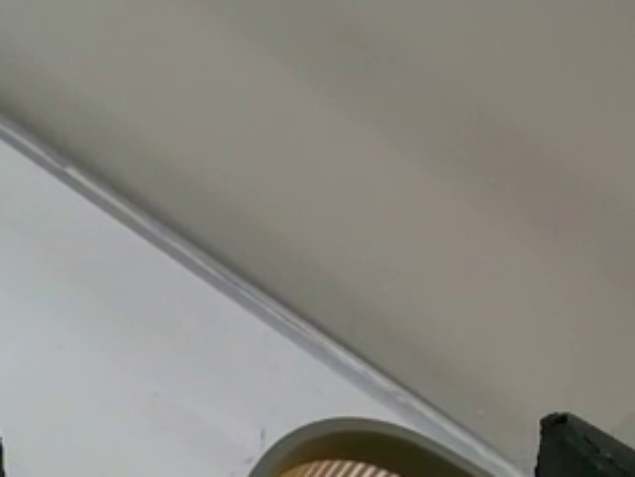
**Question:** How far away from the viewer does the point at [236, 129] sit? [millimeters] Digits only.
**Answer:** 849

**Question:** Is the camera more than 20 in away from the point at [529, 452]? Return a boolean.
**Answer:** true

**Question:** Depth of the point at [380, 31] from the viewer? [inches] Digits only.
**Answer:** 29.8

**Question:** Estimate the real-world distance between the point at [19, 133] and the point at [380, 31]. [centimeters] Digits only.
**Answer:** 38.3

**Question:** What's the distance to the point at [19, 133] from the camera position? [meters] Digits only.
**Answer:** 0.913

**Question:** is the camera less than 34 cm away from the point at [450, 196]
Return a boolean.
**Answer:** false

